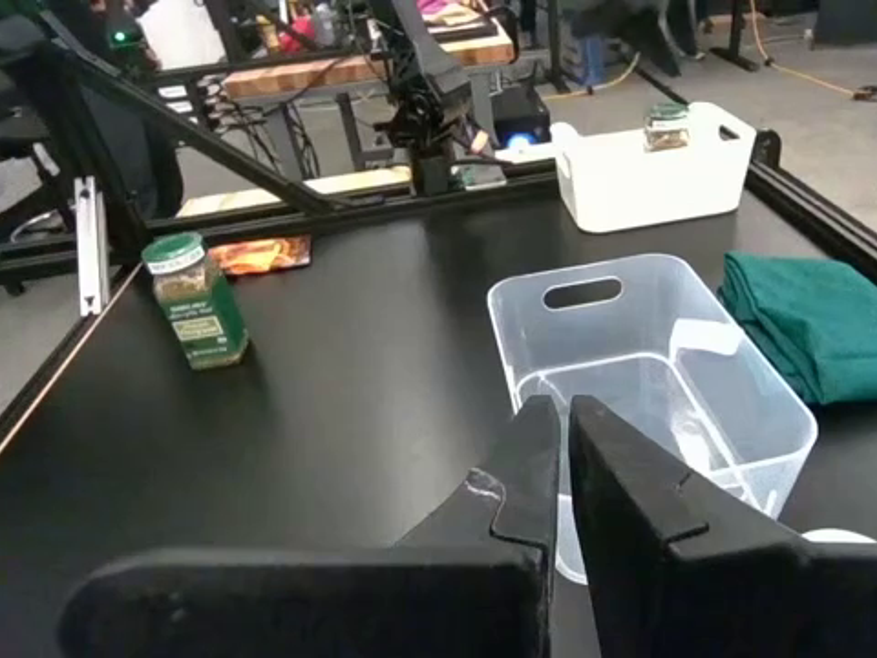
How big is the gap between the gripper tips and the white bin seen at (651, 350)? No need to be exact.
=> About 0.38 metres
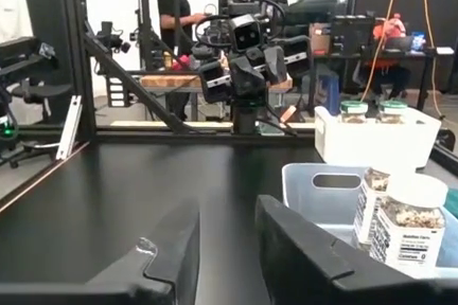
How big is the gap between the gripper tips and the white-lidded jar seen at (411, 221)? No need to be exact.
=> About 0.24 metres
